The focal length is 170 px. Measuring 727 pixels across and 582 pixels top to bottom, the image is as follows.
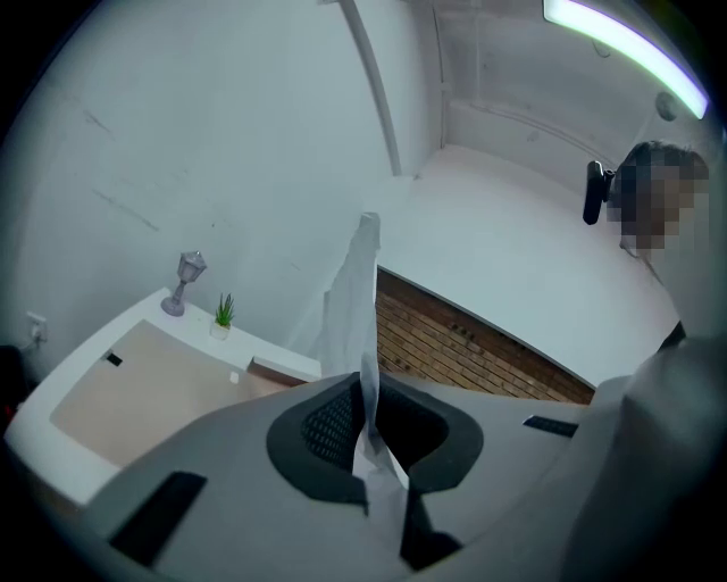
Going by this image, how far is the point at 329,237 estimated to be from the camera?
1003 mm

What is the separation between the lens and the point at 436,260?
109.0 cm

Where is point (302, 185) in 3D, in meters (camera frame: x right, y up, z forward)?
(-0.288, 0.475, 0.695)

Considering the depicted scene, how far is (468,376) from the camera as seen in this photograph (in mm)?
927

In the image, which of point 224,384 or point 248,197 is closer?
point 224,384

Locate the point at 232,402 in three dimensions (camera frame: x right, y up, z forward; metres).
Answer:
(-0.266, -0.229, 0.254)

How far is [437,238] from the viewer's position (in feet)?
3.719

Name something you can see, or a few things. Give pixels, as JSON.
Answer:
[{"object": "sheet", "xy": [358, 284]}]

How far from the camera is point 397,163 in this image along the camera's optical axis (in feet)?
3.582

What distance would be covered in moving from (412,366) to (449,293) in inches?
20.85

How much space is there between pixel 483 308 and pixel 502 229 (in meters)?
0.623

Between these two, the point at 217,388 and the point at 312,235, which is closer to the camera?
the point at 217,388

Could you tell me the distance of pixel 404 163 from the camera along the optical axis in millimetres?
1133

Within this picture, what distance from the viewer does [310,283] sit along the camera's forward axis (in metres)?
1.052

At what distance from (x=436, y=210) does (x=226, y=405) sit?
4.950 feet

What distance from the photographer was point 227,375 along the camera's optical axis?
1.017 feet

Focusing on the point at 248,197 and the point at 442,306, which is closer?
the point at 248,197

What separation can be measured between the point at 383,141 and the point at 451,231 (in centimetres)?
77.5
